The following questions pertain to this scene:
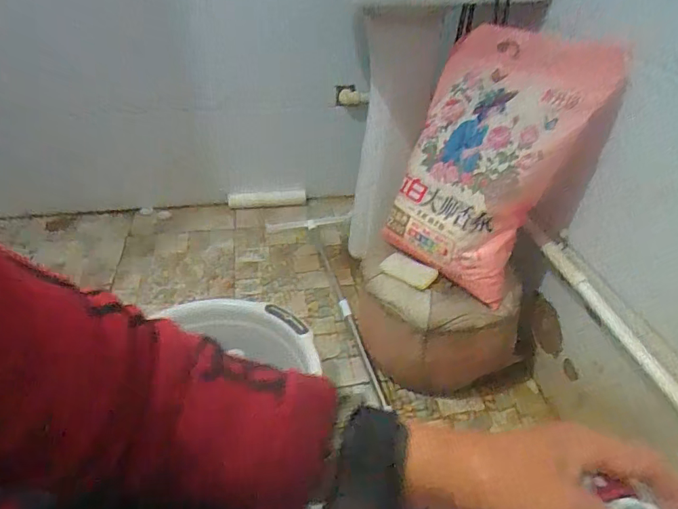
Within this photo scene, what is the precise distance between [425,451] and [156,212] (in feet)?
4.57

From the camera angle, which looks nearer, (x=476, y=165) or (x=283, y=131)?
(x=476, y=165)

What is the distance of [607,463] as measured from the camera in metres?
0.26

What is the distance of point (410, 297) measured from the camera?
2.657 ft

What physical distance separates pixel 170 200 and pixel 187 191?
7.7 cm

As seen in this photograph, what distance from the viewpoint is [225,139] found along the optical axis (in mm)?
1532

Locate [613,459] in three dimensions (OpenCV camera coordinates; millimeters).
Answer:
(151, 112, 254)

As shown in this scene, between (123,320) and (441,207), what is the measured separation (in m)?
0.63

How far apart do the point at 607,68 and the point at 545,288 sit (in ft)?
1.27

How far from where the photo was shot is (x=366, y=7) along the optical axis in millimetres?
1044

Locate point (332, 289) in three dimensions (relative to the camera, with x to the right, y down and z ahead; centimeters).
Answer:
(-1.6, 8.7, 116.1)

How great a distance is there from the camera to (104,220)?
1.44 m

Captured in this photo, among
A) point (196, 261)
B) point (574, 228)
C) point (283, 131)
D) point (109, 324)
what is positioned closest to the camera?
point (109, 324)

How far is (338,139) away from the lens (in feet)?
5.21

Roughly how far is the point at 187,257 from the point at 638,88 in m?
1.10

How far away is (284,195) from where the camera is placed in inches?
60.23

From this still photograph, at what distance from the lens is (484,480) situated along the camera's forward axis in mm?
238

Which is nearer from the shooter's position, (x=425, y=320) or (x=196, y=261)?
(x=425, y=320)

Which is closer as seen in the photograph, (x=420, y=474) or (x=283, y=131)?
(x=420, y=474)

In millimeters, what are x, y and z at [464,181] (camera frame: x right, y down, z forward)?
(210, -123, 776)

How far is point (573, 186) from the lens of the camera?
76.9cm

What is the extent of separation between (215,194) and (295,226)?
35.4cm

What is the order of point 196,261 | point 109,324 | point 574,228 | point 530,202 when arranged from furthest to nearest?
point 196,261, point 574,228, point 530,202, point 109,324
